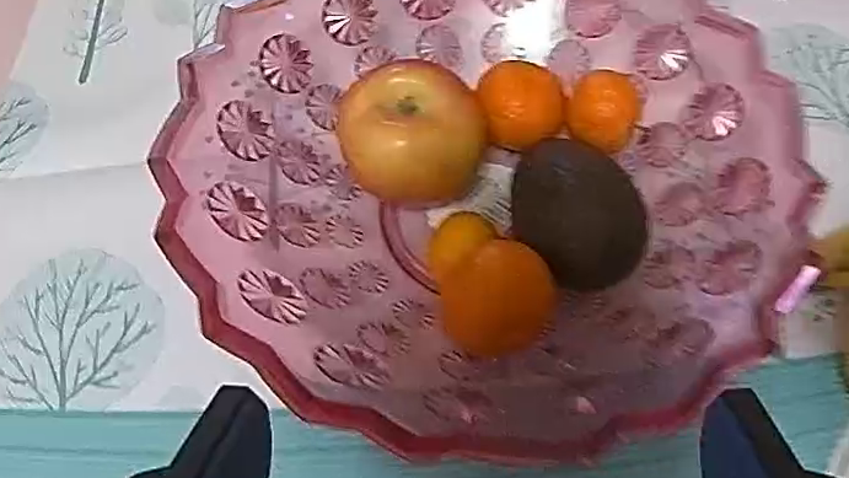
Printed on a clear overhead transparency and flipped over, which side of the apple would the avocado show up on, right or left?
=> left
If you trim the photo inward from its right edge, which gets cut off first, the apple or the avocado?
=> the avocado
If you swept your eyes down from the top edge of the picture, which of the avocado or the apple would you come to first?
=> the apple
